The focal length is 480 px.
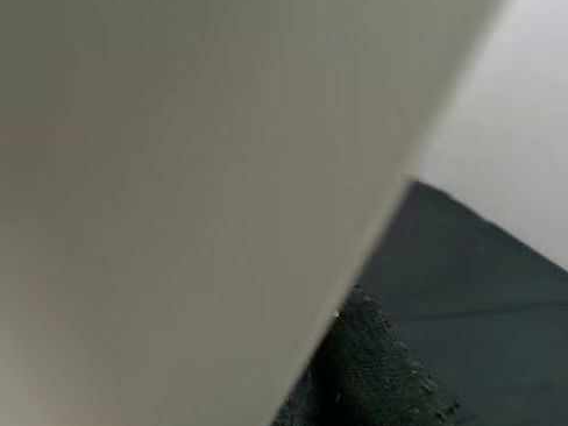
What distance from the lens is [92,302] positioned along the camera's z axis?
0.083m

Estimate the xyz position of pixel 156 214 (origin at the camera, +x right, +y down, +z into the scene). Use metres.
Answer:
(-0.025, 0.000, 0.091)

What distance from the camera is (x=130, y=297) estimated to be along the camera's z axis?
3.22 inches

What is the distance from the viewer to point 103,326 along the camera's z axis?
0.082m

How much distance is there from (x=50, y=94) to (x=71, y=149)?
0.013 m

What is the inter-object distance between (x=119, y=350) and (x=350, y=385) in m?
0.040

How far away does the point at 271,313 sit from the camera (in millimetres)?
80

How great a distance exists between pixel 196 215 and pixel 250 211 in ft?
0.038

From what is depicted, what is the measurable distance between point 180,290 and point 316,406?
0.099ft

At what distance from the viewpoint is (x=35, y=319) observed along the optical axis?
8.2 cm

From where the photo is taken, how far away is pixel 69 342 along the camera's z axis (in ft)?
0.274

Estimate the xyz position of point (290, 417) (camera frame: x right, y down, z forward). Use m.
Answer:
(0.001, 0.030, 0.067)

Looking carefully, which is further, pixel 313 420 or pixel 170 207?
pixel 170 207

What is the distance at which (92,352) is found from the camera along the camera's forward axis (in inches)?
3.23

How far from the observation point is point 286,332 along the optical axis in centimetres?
7.9

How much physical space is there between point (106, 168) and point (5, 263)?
25 mm

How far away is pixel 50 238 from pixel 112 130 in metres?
0.025

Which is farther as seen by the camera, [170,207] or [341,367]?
[170,207]

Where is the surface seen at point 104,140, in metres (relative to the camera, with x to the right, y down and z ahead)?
(-0.036, -0.014, 0.094)

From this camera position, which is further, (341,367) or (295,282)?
(295,282)

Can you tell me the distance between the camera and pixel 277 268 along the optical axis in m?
0.093
